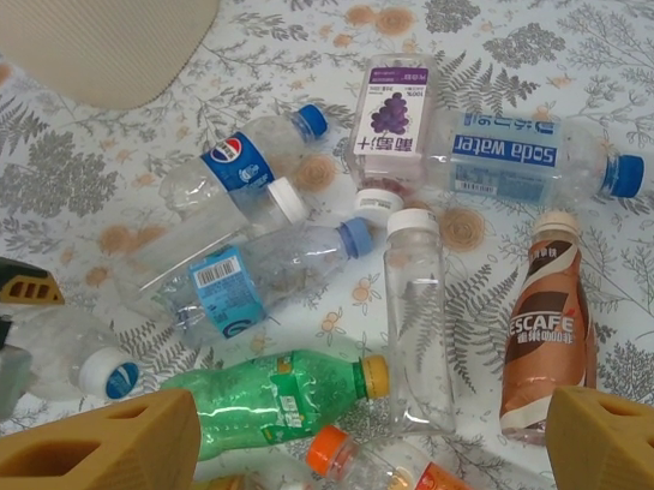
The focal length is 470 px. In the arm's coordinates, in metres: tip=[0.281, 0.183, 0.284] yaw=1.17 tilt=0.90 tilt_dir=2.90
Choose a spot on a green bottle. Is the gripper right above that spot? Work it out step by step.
Green bottle: at (274, 399)
Where the gripper would land: (444, 442)
Error right in the picture: about -0.107 m
Error up in the picture: about 0.025 m
Picture right, in the arm's axes = (cos(yaw), sin(yaw)) = (cos(1.17), sin(1.17)) = (0.390, 0.921)
Picture up, in the arm's axes = (-sin(yaw), cos(yaw)) = (-0.921, 0.390)
Move = error right * picture right + error up * picture up = -0.107 * (0.390, 0.921) + 0.025 * (-0.921, 0.390) = (-0.065, -0.089) m
Target = tip + move = (0.281, 0.183) + (-0.065, -0.089) = (0.216, 0.094) m
Length of the move = sqrt((-0.065)^2 + (-0.089)^2) = 0.110 m
Lined up (within 0.02 m)? 0.110 >= 0.02, so no
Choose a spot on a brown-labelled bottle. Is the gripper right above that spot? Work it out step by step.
Brown-labelled bottle: at (551, 353)
Where the gripper would land: (444, 442)
Error right in the picture: about 0.071 m
Error up in the picture: about 0.048 m
Picture right, in the arm's axes = (cos(yaw), sin(yaw)) = (cos(1.17), sin(1.17)) = (0.390, 0.921)
Picture up, in the arm's axes = (-sin(yaw), cos(yaw)) = (-0.921, 0.390)
Move = error right * picture right + error up * picture up = 0.071 * (0.390, 0.921) + 0.048 * (-0.921, 0.390) = (-0.017, 0.084) m
Target = tip + move = (0.281, 0.183) + (-0.017, 0.084) = (0.264, 0.267) m
Length of the move = sqrt((-0.017)^2 + 0.084^2) = 0.086 m
Lined up (within 0.02 m)? 0.086 >= 0.02, so no
